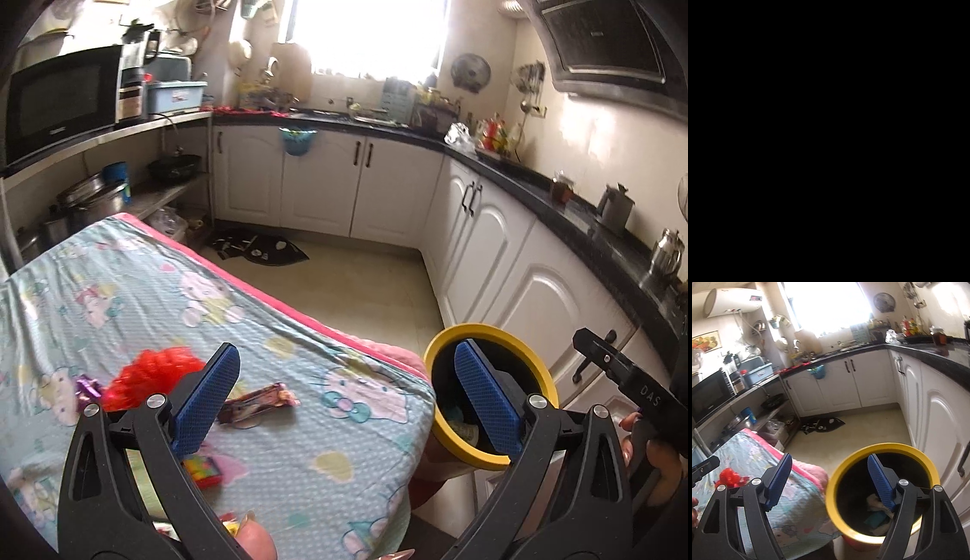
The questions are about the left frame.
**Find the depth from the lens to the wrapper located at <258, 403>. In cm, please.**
22.4

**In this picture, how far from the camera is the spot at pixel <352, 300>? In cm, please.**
126.5

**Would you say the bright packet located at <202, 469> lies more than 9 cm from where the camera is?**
Yes.

